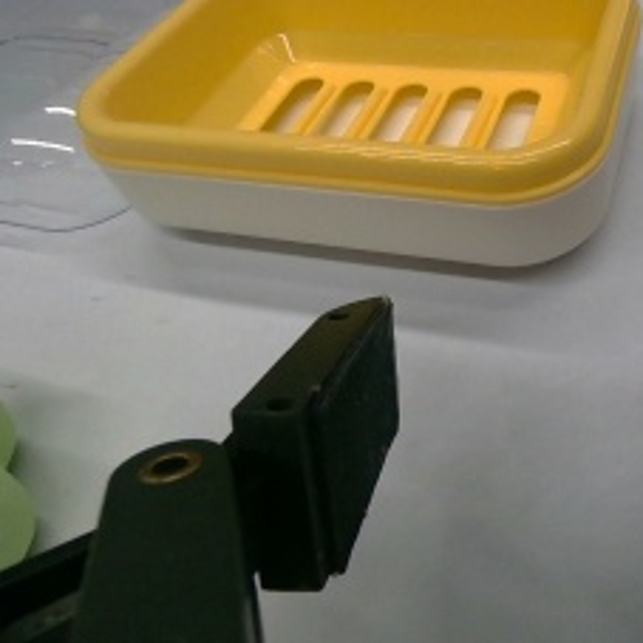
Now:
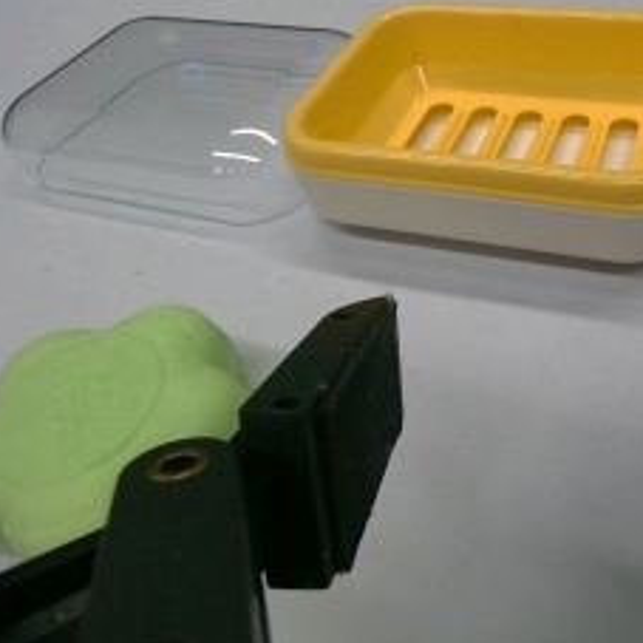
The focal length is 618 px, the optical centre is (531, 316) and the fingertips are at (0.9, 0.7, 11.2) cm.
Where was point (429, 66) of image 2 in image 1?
[294, 34]
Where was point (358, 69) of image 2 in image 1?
[194, 37]
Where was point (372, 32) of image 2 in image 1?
out of view
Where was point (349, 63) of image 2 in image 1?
[180, 29]
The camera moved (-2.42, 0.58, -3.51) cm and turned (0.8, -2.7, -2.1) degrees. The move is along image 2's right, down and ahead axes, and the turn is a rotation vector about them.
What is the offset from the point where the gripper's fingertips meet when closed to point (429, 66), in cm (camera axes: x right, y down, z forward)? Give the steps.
In image 1: (294, 34)
Lens distortion: small
Without the rotation = (294, 34) rotated by (-0.8, 2.7, 2.1) degrees = (338, 41)
Shift in x = 338 − 429 = -91 px
Pixels from centre = 338 − 531 = -193 px
Depth = (focal length × move right − pixels from centre × move ahead) / shift = (618 × (-2.42) − (-193) × (-3.51)) / (-91) = (-1495.56 − 677.43) / (-91) = -2172.99 / (-91) = 23.9 cm
Right of the camera = (x − centre x) × depth / focal length = (429 − 531) × 23.9 / 618 = -3.9 cm
Down from the camera = (y − centre y) × depth / focal length = (66 − 316) × 23.9 / 618 = -9.7 cm
From the fingertips = (right, down, depth) − fingertips = (-3.9, -9.7, 23.9) − (0.9, 0.7, 11.2) = (-4.8, -10.4, 12.7) cm
If I closed now, would that point be between the fingertips? no
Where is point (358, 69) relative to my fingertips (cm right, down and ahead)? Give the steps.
In image 1: (194, 37)
Lens distortion: small
Without the rotation = (194, 37) rotated by (-0.8, 2.7, 2.1) degrees = (243, 42)
Shift in x = 243 − 358 = -115 px
Pixels from centre = 243 − 531 = -288 px
Depth = (focal length × move right − pixels from centre × move ahead) / shift = (618 × (-2.42) − (-288) × (-3.51)) / (-115) = (-1495.56 − 1010.88) / (-115) = -2506.44 / (-115) = 21.8 cm
Right of the camera = (x − centre x) × depth / focal length = (358 − 531) × 21.8 / 618 = -6.1 cm
Down from the camera = (y − centre y) × depth / focal length = (69 − 316) × 21.8 / 618 = -8.7 cm
From the fingertips = (right, down, depth) − fingertips = (-6.1, -8.7, 21.8) − (0.9, 0.7, 11.2) = (-7.0, -9.4, 10.6) cm
If I closed now, would that point be between the fingertips? no
